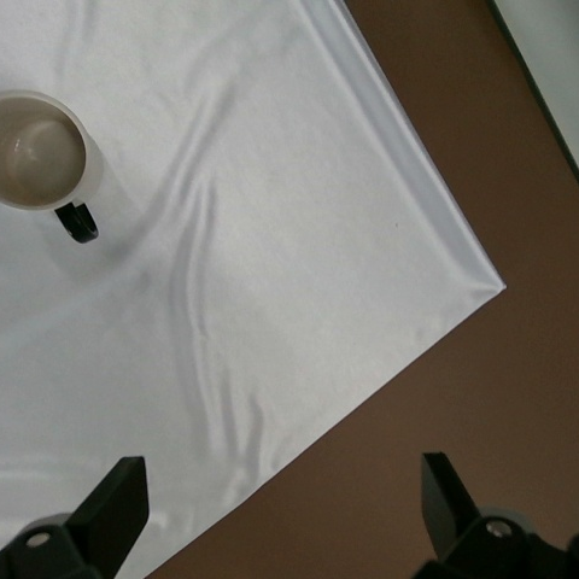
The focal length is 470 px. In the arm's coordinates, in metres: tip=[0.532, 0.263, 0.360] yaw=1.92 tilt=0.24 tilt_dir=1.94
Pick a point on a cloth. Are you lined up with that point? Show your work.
Cloth: pixel (285, 252)
Going straight down, the gripper lands at: (223, 310)
Error right in the picture ≈ 0.069 m
Error up in the picture ≈ 0.062 m
Picture right, in the arm's axes = (cos(yaw), sin(yaw)) = (cos(1.92), sin(1.92)) = (-0.342, 0.940)
Picture up, in the arm's axes = (-sin(yaw), cos(yaw)) = (-0.940, -0.342)
Move = error right × picture right + error up × picture up = 0.069 × (-0.342, 0.940) + 0.062 × (-0.940, -0.342) = (-0.082, 0.044) m
Goal = tip + move = (0.532, 0.263) + (-0.082, 0.044) = (0.450, 0.307) m
Distance to move = √((-0.082)² + 0.044²) = 0.093 m
Lined up (within 0.02 m)? 0.093 ≥ 0.02, so no
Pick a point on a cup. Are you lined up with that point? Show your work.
Cup: pixel (30, 156)
Going straight down, the gripper lands at: (223, 310)
Error right in the picture ≈ -0.178 m
Error up in the picture ≈ 0.159 m
Picture right, in the arm's axes = (cos(yaw), sin(yaw)) = (cos(1.92), sin(1.92)) = (-0.342, 0.940)
Picture up, in the arm's axes = (-sin(yaw), cos(yaw)) = (-0.940, -0.342)
Move = error right × picture right + error up × picture up = -0.178 × (-0.342, 0.940) + 0.159 × (-0.940, -0.342) = (-0.089, -0.222) m
Goal = tip + move = (0.532, 0.263) + (-0.089, -0.222) = (0.443, 0.041) m
Distance to move = √((-0.089)² + (-0.222)²) = 0.239 m
Lined up (within 0.02 m)? 0.239 ≥ 0.02, so no
